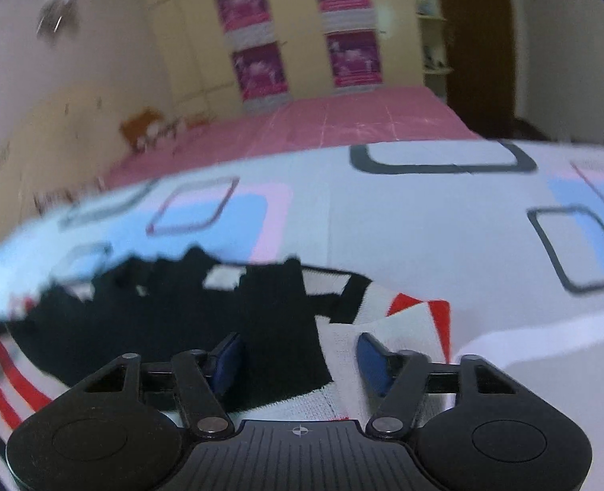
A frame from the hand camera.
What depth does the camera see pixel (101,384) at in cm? 6.5 cm
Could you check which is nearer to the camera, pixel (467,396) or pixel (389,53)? pixel (467,396)
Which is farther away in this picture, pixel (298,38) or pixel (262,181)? pixel (298,38)
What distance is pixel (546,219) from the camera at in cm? 21.5 cm
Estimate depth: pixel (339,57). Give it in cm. 193.3 cm
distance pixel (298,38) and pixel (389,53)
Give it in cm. 69.8 cm
